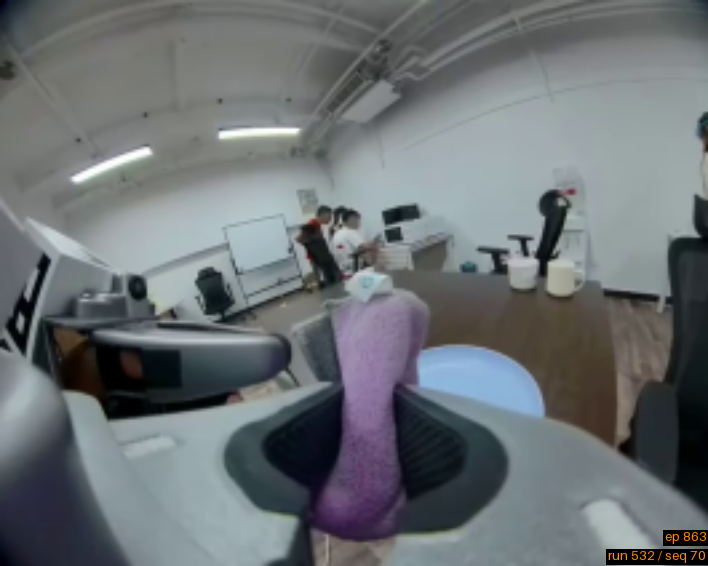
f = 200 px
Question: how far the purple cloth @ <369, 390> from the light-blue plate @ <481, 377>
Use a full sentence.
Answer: The vector from the purple cloth @ <369, 390> to the light-blue plate @ <481, 377> has a length of 322 mm.

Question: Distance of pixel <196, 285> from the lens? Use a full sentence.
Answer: Relative to the camera, pixel <196, 285> sits at a depth of 3287 mm.

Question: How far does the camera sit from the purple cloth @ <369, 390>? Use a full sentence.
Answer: The camera is separated from the purple cloth @ <369, 390> by 91 mm.

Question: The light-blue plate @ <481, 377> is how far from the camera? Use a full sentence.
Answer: The light-blue plate @ <481, 377> appears at a camera distance of 297 mm.

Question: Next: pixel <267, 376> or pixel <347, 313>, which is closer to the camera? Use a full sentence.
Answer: Of pixel <267, 376> and pixel <347, 313>, the lower depth value goes to pixel <267, 376>.

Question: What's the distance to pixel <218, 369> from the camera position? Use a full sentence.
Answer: Looking through the camera, pixel <218, 369> is about 82 mm away.

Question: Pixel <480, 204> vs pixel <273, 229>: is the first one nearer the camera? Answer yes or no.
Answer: Yes.

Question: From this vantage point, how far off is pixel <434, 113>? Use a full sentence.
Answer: Along the camera's viewing axis, pixel <434, 113> is 2347 mm out.

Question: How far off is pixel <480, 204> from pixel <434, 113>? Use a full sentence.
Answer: The 3D distance between pixel <434, 113> and pixel <480, 204> comes to 1577 mm.

